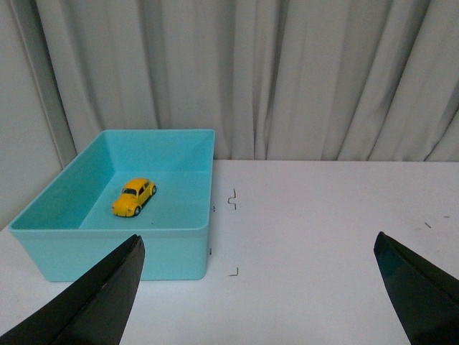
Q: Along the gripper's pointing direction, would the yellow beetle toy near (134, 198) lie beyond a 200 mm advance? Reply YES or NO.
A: YES.
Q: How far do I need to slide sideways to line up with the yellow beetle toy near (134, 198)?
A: Left: 0.173 m.
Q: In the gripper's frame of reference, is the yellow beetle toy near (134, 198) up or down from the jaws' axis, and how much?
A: Down: 0.212 m.
